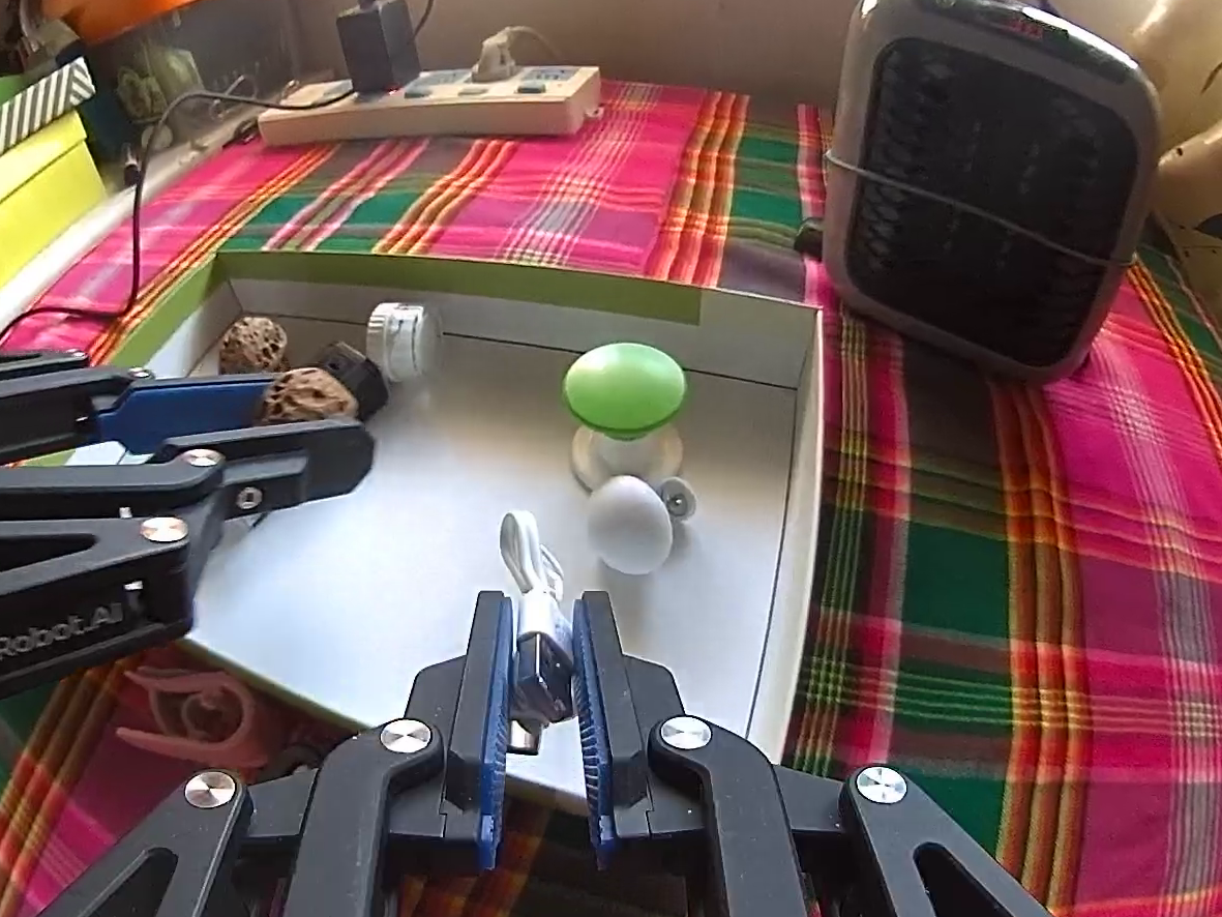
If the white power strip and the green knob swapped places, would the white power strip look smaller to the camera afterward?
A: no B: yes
A
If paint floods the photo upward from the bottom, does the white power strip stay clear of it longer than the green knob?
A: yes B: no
A
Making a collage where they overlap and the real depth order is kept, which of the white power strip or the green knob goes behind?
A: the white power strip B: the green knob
A
